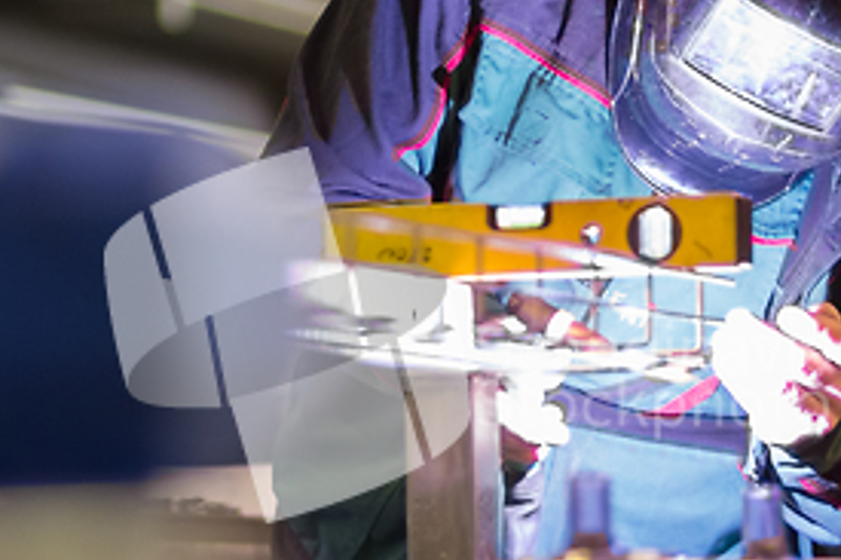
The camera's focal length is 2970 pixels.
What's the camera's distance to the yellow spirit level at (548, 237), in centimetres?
198.7 cm
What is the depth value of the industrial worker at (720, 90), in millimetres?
2057 mm
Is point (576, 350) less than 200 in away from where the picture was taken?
Yes
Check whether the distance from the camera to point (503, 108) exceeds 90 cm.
Yes
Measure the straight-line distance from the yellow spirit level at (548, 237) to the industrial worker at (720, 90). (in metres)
0.174 m
